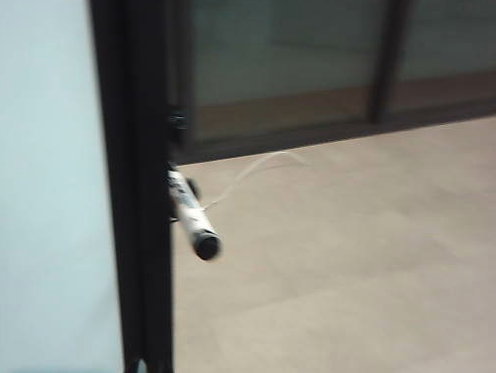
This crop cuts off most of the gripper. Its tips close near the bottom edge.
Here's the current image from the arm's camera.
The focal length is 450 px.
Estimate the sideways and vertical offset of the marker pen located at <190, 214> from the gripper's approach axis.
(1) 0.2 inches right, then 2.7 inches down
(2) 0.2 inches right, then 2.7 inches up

1

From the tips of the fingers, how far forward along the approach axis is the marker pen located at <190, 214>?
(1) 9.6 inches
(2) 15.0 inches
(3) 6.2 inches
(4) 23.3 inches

3

